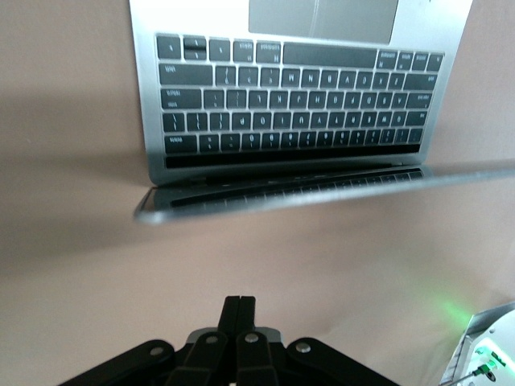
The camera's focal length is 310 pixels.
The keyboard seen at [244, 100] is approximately 0.10 m in width.
